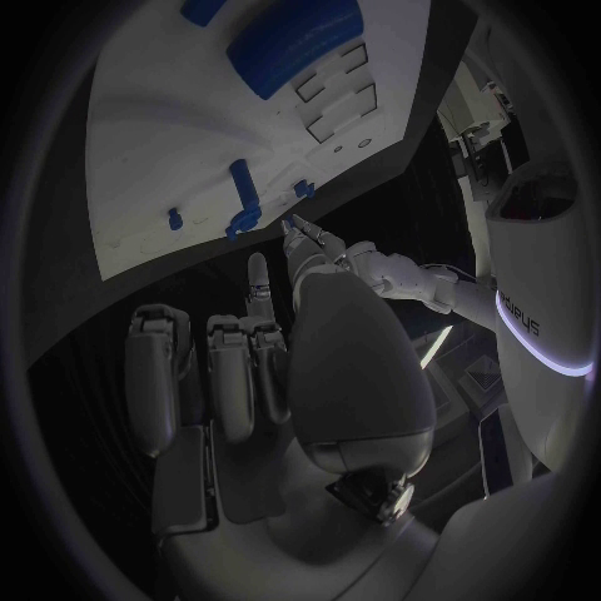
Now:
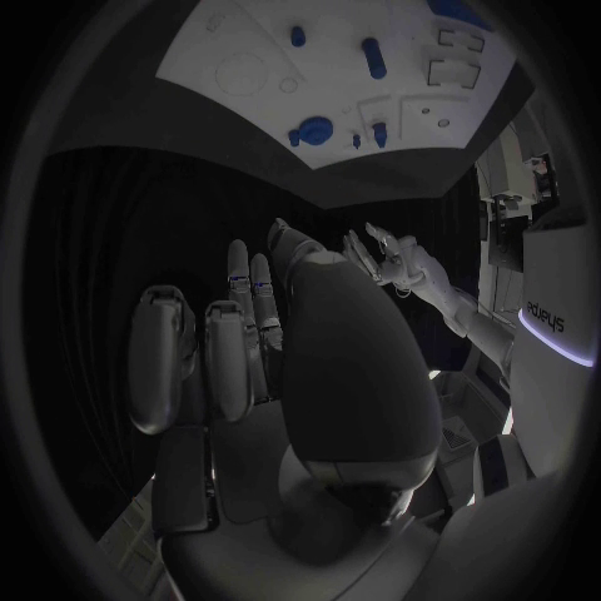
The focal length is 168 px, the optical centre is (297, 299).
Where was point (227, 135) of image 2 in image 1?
[178, 259]
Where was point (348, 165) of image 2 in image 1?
[295, 209]
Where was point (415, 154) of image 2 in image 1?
[353, 170]
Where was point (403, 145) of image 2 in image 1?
[335, 174]
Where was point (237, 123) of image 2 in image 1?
[180, 252]
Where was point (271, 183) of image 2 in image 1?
[235, 251]
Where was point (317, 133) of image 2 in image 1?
[247, 221]
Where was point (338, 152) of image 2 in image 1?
[278, 211]
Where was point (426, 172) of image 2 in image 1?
[374, 171]
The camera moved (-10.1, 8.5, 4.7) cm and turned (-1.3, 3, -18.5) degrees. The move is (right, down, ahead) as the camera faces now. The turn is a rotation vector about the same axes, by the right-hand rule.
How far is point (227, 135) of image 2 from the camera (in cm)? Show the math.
Same point in image 1: (178, 259)
Lens distortion: too large to triangulate
Depth ≈ 23.1 cm
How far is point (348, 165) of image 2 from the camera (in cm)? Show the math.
Same point in image 1: (295, 209)
Lens distortion: too large to triangulate
Depth ≈ 38.5 cm
